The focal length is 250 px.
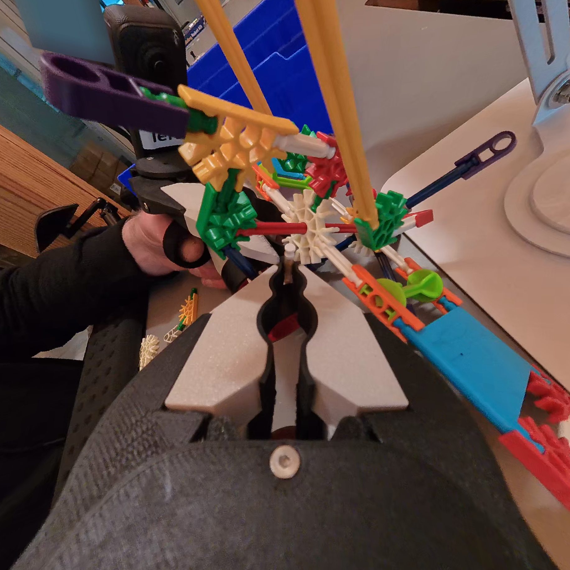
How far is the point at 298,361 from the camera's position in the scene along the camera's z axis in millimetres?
193

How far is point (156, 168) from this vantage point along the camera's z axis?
0.19 meters

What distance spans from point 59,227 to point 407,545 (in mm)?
730

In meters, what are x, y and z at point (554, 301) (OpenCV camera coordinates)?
(0.140, 0.009, 0.128)

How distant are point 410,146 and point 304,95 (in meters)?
0.12

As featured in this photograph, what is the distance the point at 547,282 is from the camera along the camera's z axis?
0.13m

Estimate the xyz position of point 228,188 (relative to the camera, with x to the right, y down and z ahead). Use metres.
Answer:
(-0.019, -0.033, 0.087)

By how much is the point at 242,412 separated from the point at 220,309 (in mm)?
40

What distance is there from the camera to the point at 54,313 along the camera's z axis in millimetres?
318

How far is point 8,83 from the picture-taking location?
10.017ft

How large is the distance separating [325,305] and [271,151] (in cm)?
5.7

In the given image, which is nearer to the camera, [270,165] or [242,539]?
[242,539]

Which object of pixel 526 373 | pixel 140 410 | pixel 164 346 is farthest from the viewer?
pixel 164 346

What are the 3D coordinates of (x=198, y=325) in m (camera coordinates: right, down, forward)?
(-0.031, 0.014, 0.089)

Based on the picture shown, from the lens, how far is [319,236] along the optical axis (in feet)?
0.38

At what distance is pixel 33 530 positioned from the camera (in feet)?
0.77

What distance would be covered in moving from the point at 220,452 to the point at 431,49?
16.01 inches

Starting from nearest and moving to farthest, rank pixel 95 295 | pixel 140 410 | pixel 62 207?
1. pixel 140 410
2. pixel 95 295
3. pixel 62 207

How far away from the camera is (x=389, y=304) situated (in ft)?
0.34

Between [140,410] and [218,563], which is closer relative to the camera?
[218,563]

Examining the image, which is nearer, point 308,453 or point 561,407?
point 308,453

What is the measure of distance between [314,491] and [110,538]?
0.03 m

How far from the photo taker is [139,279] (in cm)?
31.0
